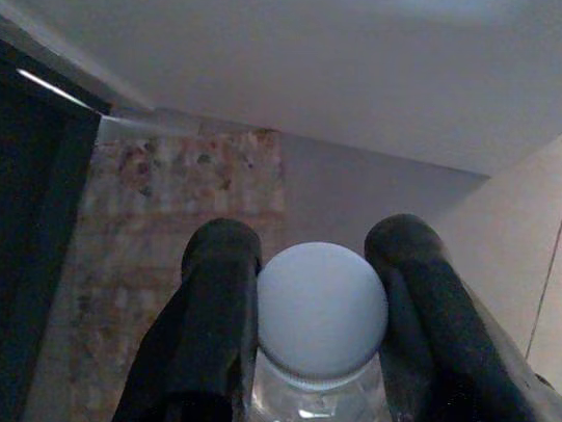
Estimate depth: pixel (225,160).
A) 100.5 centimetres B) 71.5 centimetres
B)
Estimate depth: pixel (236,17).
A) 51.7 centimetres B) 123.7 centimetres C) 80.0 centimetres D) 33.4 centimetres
D)
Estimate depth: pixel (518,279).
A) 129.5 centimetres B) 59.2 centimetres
B)
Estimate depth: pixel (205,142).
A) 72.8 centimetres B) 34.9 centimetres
A)
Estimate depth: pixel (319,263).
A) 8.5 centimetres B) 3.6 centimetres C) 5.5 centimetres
A)
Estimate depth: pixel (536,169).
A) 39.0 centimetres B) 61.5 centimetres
B)
